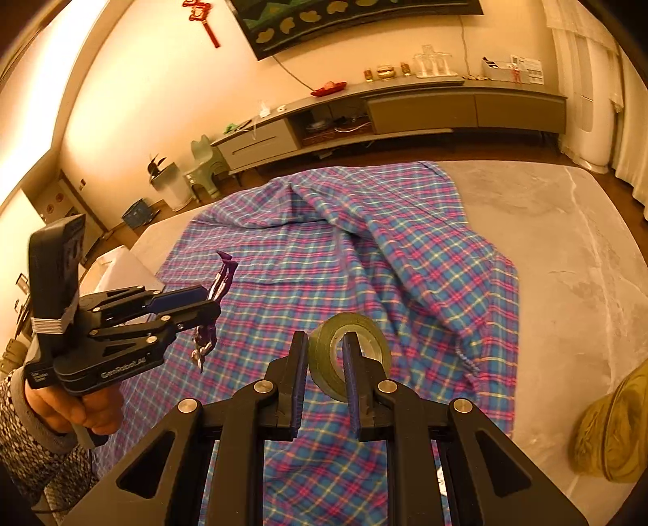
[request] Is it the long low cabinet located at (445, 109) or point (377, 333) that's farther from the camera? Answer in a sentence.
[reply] Between the long low cabinet located at (445, 109) and point (377, 333), the object deeper in the scene is the long low cabinet located at (445, 109).
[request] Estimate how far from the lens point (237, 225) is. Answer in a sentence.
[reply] The distance between the lens and point (237, 225) is 423 mm.
